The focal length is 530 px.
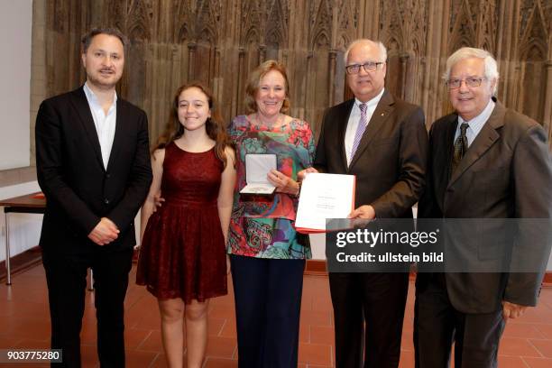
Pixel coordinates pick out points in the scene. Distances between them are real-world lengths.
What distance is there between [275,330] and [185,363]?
0.93 meters

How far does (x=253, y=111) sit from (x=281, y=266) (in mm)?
899

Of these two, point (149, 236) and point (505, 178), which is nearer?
point (505, 178)

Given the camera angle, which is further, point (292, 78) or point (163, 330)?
point (292, 78)

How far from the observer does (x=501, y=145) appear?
91.6 inches

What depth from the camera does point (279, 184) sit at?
277 cm

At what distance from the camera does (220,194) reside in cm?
303

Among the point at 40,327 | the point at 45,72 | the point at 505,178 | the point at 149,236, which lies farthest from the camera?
the point at 45,72

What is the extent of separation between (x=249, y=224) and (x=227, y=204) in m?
0.18

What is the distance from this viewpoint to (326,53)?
239 inches

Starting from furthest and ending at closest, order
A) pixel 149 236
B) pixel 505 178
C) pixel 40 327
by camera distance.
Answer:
pixel 40 327, pixel 149 236, pixel 505 178

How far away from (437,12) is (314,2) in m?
1.39

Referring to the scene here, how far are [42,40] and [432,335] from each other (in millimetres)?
5250

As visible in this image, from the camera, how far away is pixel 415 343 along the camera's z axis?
8.67 ft

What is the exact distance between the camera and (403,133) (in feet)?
8.76

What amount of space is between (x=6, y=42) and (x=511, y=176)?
5099 mm

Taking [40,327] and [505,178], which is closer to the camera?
[505,178]

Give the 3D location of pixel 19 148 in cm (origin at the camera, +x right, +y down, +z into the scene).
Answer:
(-284, -39, 584)

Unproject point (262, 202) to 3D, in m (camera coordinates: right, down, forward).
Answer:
(-0.08, 0.10, 2.97)

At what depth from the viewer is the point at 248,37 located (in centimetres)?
606

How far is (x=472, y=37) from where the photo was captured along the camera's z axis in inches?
235

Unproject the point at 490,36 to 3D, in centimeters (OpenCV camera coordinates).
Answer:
(241, -166, 595)

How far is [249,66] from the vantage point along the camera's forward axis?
611cm
